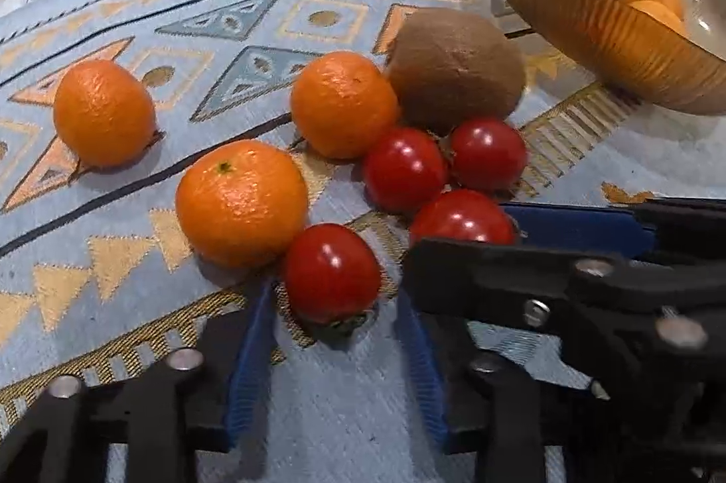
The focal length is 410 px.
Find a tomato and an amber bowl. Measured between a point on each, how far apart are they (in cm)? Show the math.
Tomato: pixel (332, 277), depth: about 10.6 cm
Amber bowl: pixel (664, 67), depth: about 14.0 cm
Gap across the image: about 17.2 cm
Depth gap = 14.0 - 10.6 = 3.4 cm
Straight-line distance = sqrt(gap across the image^2 + depth gap^2) = sqrt(17.2^2 + 3.4^2) = 17.5 cm
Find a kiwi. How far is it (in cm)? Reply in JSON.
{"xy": [454, 67], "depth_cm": 14.2}
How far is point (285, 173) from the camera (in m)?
0.122
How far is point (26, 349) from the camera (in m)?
0.103
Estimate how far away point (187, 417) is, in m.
0.062
